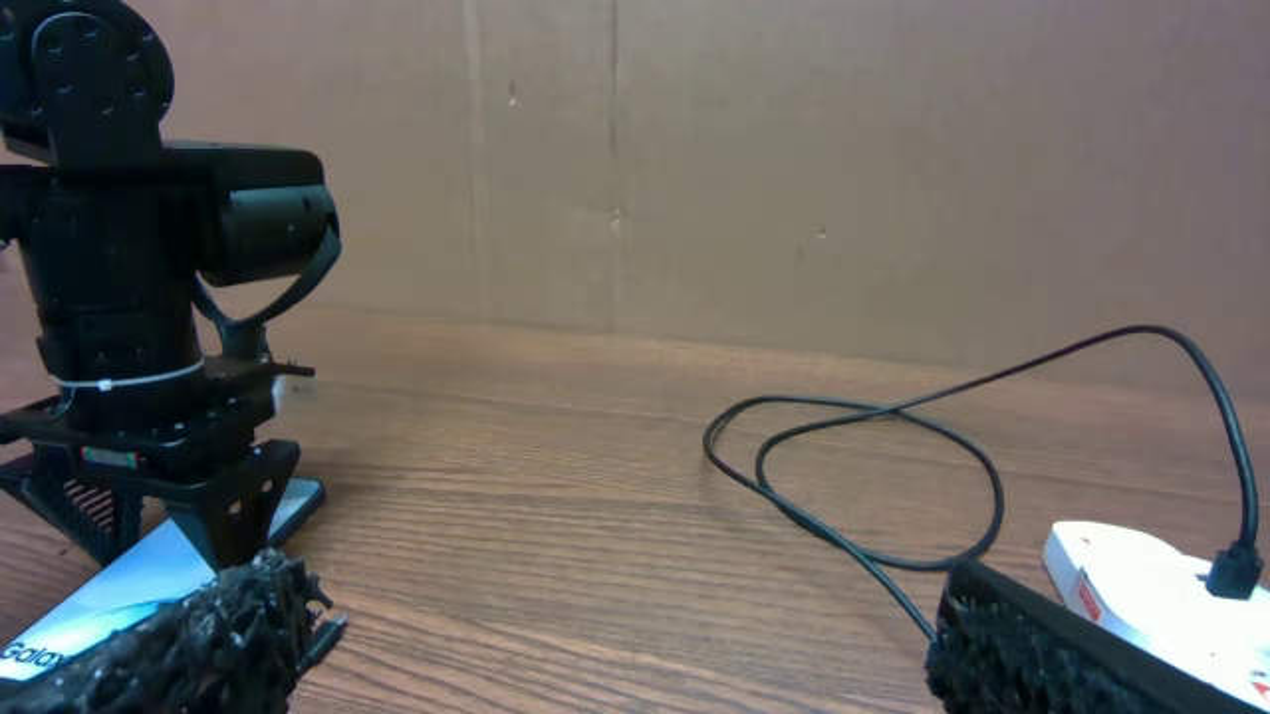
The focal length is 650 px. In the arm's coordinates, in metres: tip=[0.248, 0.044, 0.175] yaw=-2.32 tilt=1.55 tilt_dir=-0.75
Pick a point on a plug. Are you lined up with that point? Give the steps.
Plug: at (1237, 566)
Where the gripper would land if lowered vertically: below the picture
Error right in the picture ~ 0.268 m
Error up in the picture ~ 0.145 m
Picture right, in the arm's axes = (cos(yaw), sin(yaw)) = (cos(-2.32), sin(-2.32)) = (-0.681, -0.732)
Picture up, in the arm's axes = (-sin(yaw), cos(yaw)) = (0.732, -0.681)
Move = error right * picture right + error up * picture up = 0.268 * (-0.681, -0.732) + 0.145 * (0.732, -0.681) = (-0.076, -0.295) m
Target = tip + move = (0.248, 0.044) + (-0.076, -0.295) = (0.172, -0.251) m
Length of the move = sqrt((-0.076)**2 + (-0.295)**2) = 0.305 m
Lined up (within 0.02 m)? 0.305 >= 0.02, so no
